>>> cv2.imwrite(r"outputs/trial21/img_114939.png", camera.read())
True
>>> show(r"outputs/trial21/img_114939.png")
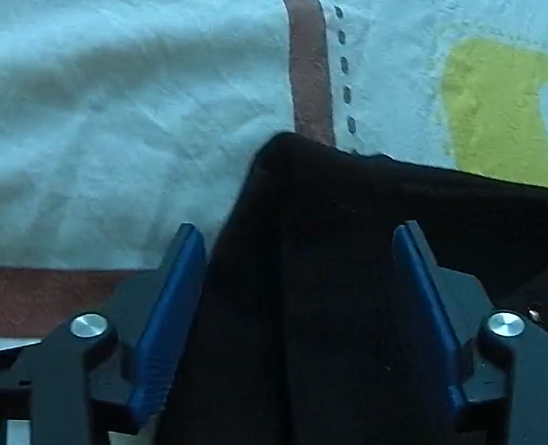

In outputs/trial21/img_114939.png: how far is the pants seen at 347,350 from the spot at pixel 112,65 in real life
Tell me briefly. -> Roughly 10.6 centimeters.
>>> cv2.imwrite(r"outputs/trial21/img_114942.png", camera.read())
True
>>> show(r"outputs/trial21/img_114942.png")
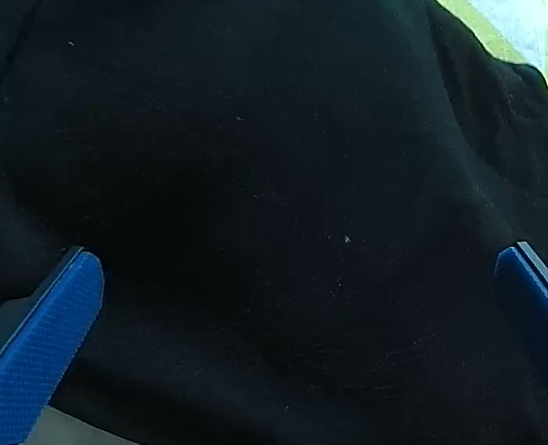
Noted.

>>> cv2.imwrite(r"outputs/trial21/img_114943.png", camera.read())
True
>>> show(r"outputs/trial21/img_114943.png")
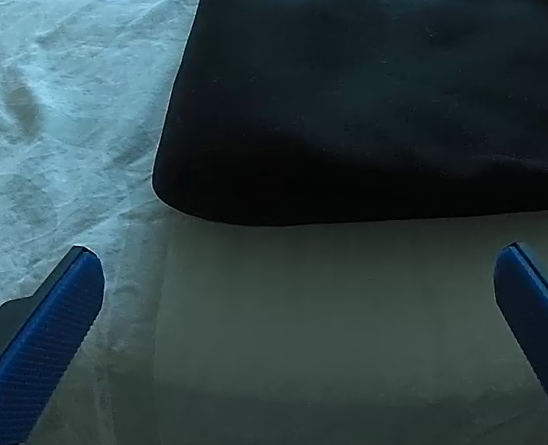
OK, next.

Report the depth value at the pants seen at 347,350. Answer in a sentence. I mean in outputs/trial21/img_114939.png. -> The camera is 14.0 centimeters from the pants seen at 347,350.
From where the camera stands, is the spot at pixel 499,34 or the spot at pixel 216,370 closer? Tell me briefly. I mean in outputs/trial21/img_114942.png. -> the spot at pixel 216,370
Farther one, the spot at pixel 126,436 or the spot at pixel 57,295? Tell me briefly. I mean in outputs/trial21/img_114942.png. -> The spot at pixel 126,436, by depth.
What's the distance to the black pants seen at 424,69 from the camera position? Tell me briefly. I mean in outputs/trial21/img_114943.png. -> 20.7 centimeters or so.
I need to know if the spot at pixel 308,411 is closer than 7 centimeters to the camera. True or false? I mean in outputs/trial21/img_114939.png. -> false
